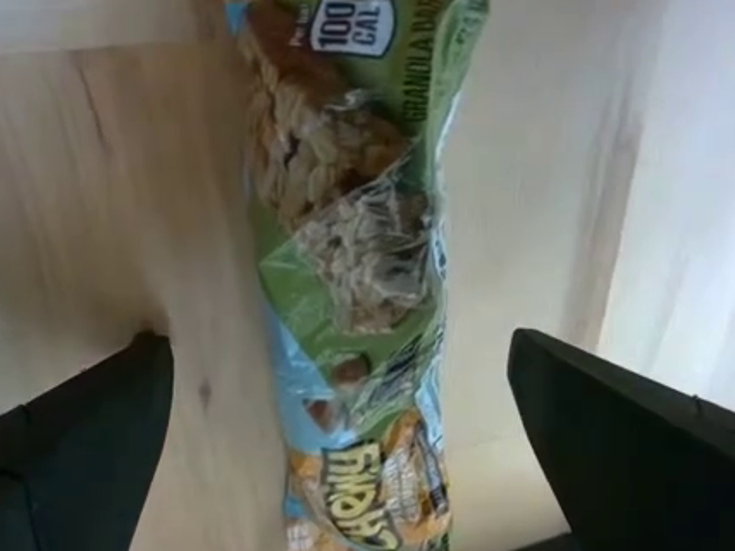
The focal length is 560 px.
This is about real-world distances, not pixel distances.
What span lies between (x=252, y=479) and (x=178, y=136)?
0.262 feet

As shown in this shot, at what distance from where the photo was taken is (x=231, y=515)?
0.429 feet

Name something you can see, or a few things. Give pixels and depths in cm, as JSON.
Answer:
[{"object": "green-wrapped bar", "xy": [348, 253], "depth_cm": 8.6}]

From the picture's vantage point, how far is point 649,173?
13.2 cm

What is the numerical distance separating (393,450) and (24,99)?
8.7cm

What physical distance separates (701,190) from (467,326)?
0.06 m

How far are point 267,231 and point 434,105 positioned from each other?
0.100 feet

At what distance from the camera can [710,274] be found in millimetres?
154

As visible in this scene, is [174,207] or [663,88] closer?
[174,207]

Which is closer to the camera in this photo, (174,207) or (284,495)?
(174,207)

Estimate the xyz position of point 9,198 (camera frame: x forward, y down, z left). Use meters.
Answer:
(0.084, -0.012, 0.058)

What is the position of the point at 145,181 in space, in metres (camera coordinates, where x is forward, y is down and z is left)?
(0.091, -0.016, 0.038)

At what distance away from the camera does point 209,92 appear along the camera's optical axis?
89 millimetres

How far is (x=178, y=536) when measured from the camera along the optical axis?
0.418 ft

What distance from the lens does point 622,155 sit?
12.7 centimetres

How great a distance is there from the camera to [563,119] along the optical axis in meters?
0.12

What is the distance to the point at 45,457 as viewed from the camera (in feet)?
0.19

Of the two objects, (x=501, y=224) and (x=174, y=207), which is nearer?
(x=174, y=207)
